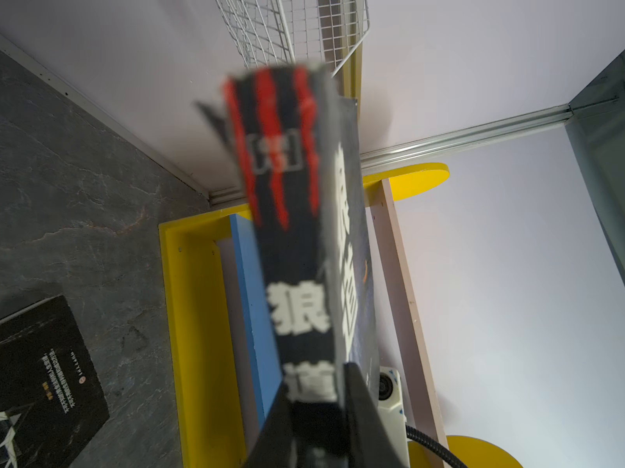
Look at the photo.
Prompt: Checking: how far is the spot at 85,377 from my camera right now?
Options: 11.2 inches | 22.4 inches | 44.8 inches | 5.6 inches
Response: 11.2 inches

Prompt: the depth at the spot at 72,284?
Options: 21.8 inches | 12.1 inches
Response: 12.1 inches

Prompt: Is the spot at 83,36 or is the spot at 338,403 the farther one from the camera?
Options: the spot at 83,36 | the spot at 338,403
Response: the spot at 83,36

